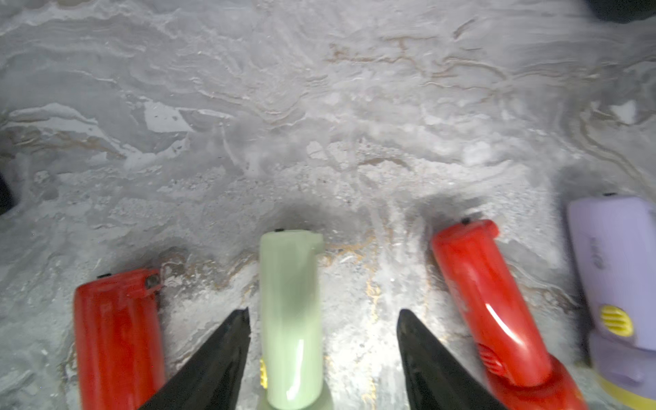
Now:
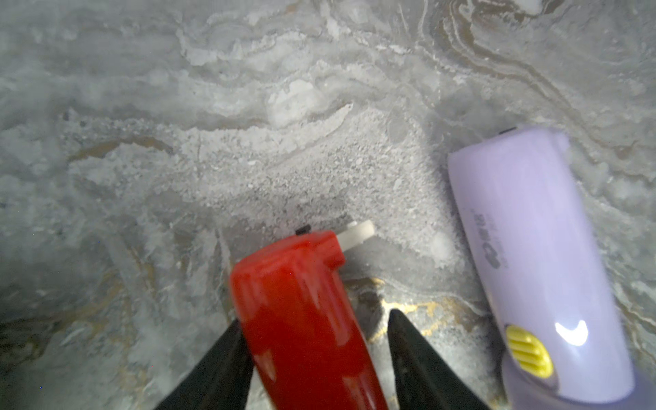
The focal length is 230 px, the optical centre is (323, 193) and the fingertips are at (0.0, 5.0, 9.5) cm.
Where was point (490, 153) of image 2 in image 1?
[603, 205]
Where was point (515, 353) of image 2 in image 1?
[604, 321]
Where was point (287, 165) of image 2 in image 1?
[469, 188]
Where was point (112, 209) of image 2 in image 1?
[375, 194]
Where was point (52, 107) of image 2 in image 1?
[354, 134]
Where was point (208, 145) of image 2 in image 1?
[429, 169]
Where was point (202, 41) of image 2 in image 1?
[433, 111]
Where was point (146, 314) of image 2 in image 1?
[384, 256]
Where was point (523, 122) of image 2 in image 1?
[615, 189]
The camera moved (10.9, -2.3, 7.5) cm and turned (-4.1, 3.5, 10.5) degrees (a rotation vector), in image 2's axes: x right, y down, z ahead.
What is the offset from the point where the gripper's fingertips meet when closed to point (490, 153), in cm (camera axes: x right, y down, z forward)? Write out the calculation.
In image 1: (603, 205)
Lens distortion: small
Without the rotation = (603, 205) rotated by (4.1, -3.5, -10.5) degrees = (568, 142)
Parallax in x = 568 − 490 = 78 px
Pixels from centre = 568 − 323 = 245 px
Depth = (focal length × move right − pixels from centre × move ahead) / parallax = (230 × 10.9 − 245 × 7.5) / 78 = (2507 − 1837.5) / 78 = 669.5 / 78 = 8.6 cm
Right of the camera = (x − centre x) × depth / focal length = (490 − 323) × 8.6 / 230 = 6.2 cm
Down from the camera = (y − centre y) × depth / focal length = (153 − 193) × 8.6 / 230 = -1.5 cm
From the fingertips = (right, down, depth) − fingertips = (6.2, -1.5, 8.6) − (0.0, 5.0, 9.5) = (6.2, -6.5, -0.9) cm
Between the fingers? no
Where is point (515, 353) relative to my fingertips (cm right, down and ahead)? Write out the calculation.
In image 1: (604, 321)
Lens distortion: small
Without the rotation = (604, 321) rotated by (4.1, -3.5, -10.5) degrees = (580, 246)
Parallax in y = 246 − 353 = -107 px
Pixels from centre = 246 − 193 = 53 px
Depth = (focal length × move down − pixels from centre × move ahead) / parallax = (230 × (-2.3) − 53 × 7.5) / (-107) = (-529 − 397.5) / (-107) = -926.5 / (-107) = 8.7 cm
Right of the camera ≈ 7.3 cm
Down from the camera ≈ 5.7 cm
From the fingertips = (right, down, depth) − fingertips = (7.3, 5.7, 8.7) − (0.0, 5.0, 9.5) = (7.3, 0.7, -0.8) cm
Between the fingers? no
